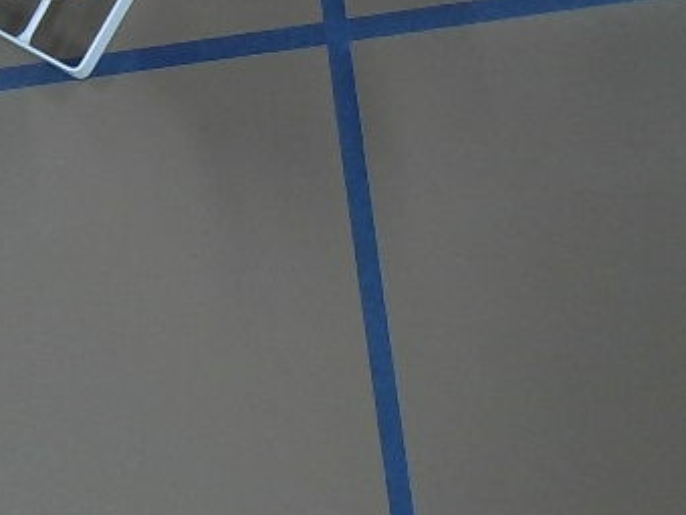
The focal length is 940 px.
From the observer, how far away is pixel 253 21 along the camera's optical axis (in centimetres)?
40.2

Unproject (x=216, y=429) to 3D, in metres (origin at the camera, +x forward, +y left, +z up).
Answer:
(0.399, 0.054, -0.073)

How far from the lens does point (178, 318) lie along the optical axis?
39.8cm

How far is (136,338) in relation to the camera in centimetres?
39.8

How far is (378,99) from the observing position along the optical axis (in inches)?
15.90

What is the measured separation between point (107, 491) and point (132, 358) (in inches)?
2.27

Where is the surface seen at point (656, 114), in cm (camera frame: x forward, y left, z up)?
(40.9, -13.2, 6.1)

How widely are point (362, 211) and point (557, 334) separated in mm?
97

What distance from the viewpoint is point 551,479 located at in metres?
0.405

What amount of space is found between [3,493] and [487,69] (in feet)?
0.904

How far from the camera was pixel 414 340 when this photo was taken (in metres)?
0.403

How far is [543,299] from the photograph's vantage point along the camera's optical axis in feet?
1.331

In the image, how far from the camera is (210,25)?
40.1cm

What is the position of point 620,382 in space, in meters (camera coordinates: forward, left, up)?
(0.407, -0.116, -0.052)

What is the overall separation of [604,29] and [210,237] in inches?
7.46

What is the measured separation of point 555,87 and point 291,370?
0.540 feet

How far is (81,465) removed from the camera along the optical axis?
39.6 centimetres

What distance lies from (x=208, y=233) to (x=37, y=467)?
12.4 centimetres
